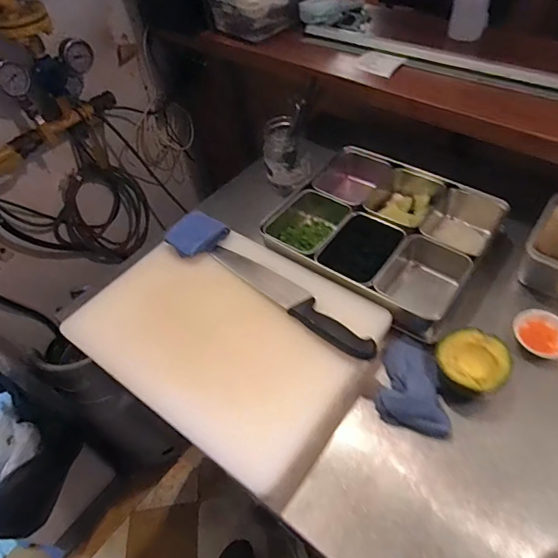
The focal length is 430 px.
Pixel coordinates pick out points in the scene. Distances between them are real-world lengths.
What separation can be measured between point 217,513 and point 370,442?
2.949 feet

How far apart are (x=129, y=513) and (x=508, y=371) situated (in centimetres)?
119.0

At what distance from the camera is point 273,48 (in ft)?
3.171

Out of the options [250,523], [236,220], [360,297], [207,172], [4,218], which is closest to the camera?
[360,297]

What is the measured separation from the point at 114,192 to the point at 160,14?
1.506 ft

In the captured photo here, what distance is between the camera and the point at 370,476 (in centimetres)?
52.2

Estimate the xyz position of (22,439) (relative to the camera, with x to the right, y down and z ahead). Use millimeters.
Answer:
(-607, 380, 1052)

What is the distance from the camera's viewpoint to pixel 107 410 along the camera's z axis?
113.3cm

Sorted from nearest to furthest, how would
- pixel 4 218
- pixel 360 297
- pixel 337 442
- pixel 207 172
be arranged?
1. pixel 337 442
2. pixel 360 297
3. pixel 4 218
4. pixel 207 172

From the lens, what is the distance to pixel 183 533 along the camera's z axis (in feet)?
4.093

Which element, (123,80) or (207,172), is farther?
(207,172)

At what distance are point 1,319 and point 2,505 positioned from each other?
0.449m

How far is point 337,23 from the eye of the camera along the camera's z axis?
92.8 cm

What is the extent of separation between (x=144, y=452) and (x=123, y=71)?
1.041 m

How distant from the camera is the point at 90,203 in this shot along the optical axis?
46.86 inches

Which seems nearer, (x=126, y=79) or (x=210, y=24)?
(x=210, y=24)

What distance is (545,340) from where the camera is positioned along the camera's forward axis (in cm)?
59.3

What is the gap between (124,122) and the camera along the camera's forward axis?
1.120 meters

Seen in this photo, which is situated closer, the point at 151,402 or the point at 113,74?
the point at 151,402

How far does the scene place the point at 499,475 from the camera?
511 mm

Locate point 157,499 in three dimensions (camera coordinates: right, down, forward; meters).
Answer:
(-0.364, 0.663, 1.315)

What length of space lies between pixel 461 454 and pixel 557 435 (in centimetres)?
13.4

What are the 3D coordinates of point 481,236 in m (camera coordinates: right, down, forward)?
(0.347, -0.072, 0.723)
